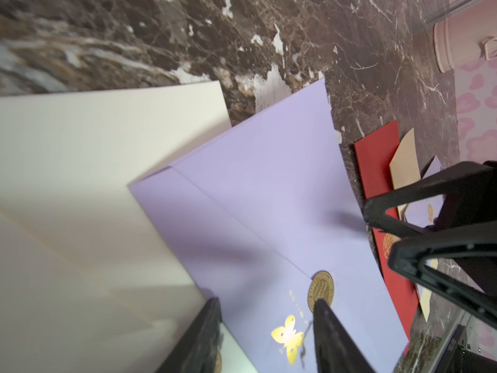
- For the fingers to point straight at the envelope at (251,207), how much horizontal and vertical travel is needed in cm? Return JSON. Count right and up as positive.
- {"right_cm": -0.8, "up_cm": 2.9}
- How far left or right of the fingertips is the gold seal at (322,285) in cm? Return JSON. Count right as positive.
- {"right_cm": 3.9}
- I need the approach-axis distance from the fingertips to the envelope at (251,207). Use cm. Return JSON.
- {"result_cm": 3.5}
